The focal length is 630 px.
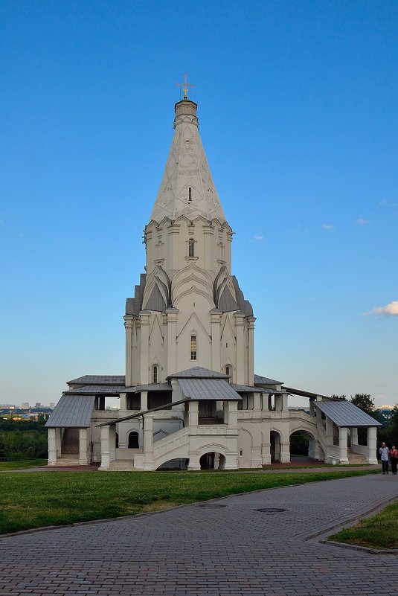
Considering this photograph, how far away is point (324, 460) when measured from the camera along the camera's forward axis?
145 feet

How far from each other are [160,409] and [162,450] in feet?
12.0

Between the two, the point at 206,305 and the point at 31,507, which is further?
the point at 206,305

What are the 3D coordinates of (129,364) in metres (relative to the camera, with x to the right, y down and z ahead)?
(-5.34, 5.06, 48.00)

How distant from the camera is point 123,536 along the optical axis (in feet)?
35.4

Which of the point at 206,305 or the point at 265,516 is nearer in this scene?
the point at 265,516

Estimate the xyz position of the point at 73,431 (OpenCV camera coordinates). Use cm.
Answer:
(-900, 959, 4500)

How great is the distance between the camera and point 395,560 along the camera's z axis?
900cm

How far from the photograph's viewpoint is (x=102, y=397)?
160ft

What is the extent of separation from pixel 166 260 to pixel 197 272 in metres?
2.86

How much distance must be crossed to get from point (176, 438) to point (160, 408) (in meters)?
2.00

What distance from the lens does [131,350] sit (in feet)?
158

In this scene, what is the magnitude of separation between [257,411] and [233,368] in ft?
17.3

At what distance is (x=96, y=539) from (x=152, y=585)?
3.03 metres

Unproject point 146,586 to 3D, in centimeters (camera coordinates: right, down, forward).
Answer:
(-65, 353, 768)

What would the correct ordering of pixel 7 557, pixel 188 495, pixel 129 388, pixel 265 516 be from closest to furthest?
pixel 7 557, pixel 265 516, pixel 188 495, pixel 129 388

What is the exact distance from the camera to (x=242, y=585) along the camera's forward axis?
307 inches

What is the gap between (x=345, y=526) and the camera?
11906 millimetres

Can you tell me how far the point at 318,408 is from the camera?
45.8 metres

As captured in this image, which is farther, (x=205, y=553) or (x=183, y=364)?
(x=183, y=364)

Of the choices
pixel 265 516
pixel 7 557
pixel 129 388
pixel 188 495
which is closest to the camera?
pixel 7 557

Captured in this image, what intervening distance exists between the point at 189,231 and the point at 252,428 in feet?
51.7

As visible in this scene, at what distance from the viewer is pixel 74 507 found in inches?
533
